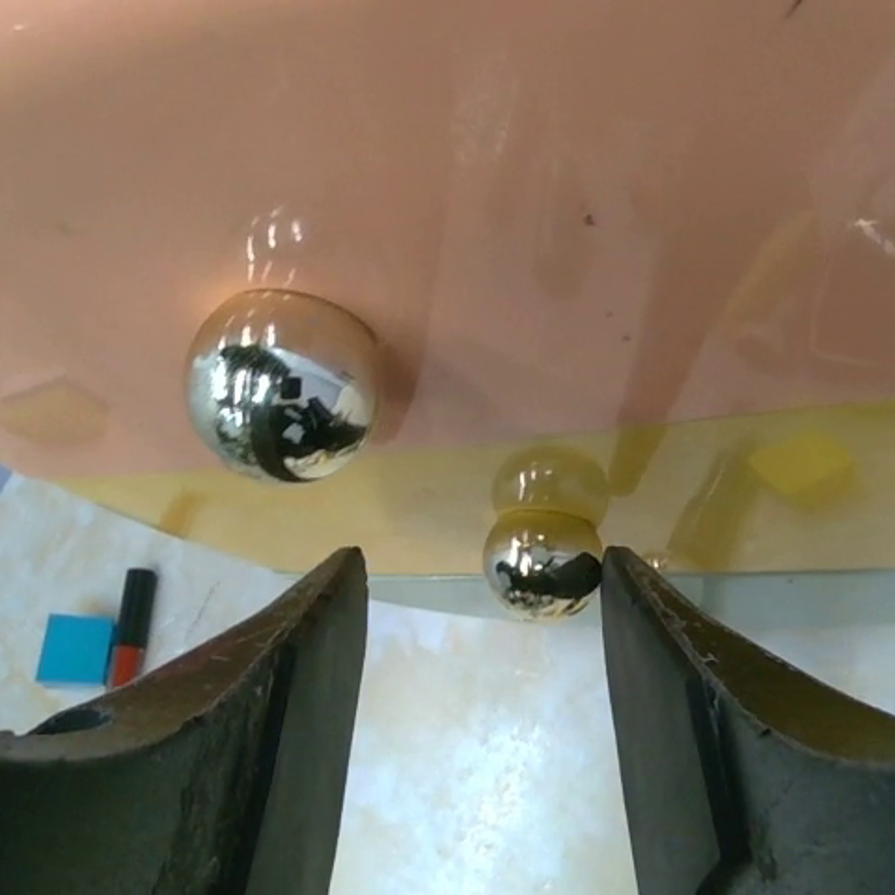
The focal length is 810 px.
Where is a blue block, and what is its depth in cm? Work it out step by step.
Pixel: (73, 657)
Edges: (70, 685), (80, 615)
Span in pixels = √((80 - 70)² + (685 - 615)²) = 71 px
True span ≈ 3.2 cm
Distance = focal length × true span / span in pixels = 810 × 3.2 / 71 = 36.5 cm
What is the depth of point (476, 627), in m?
0.309
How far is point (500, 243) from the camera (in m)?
0.078
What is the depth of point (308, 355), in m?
0.086
